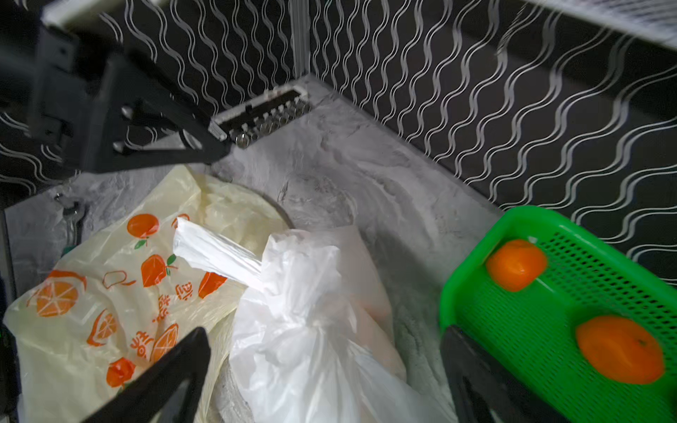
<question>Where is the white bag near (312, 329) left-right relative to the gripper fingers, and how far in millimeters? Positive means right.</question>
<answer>-14</answer>
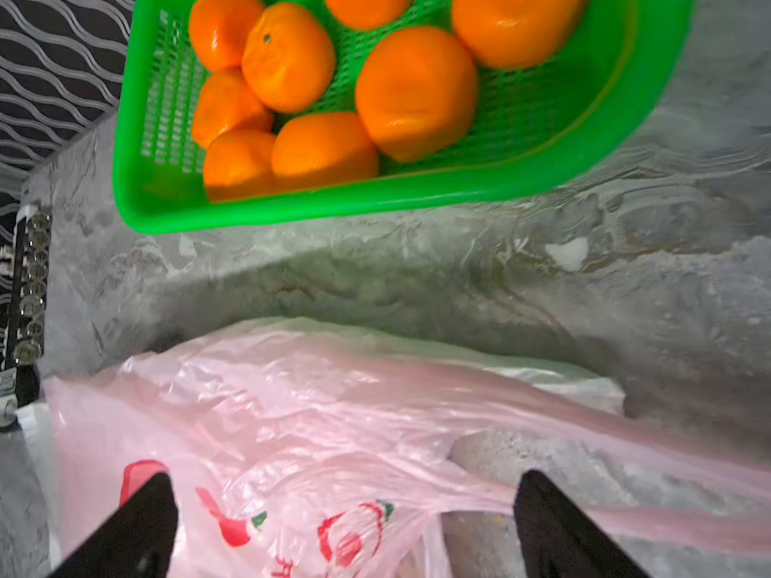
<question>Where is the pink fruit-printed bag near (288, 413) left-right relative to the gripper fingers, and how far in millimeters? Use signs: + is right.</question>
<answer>-35</answer>
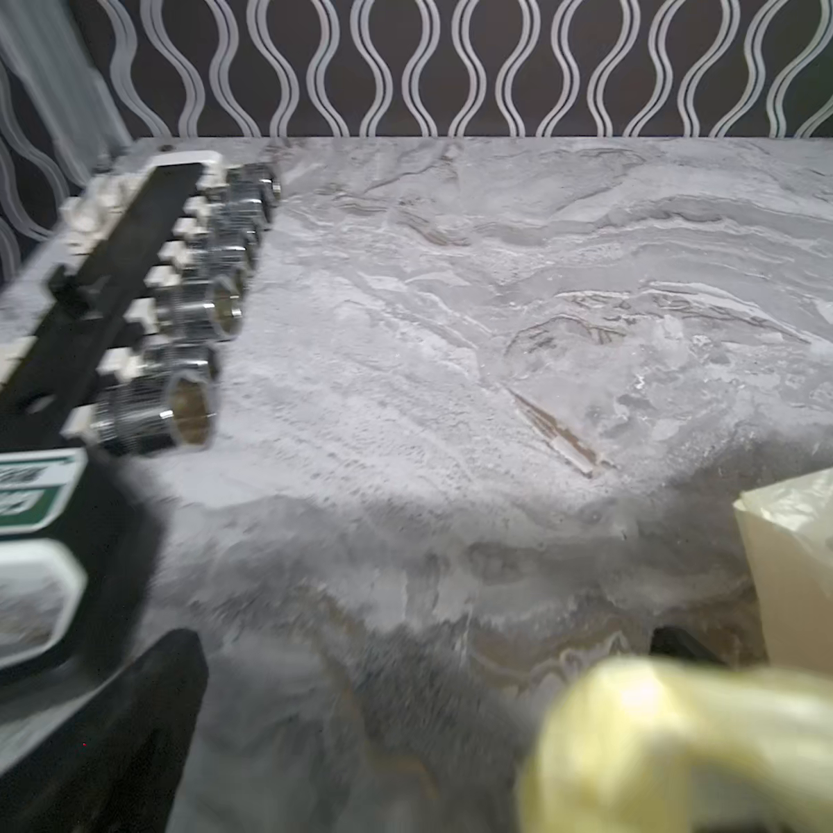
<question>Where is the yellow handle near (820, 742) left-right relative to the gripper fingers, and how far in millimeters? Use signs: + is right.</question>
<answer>53</answer>
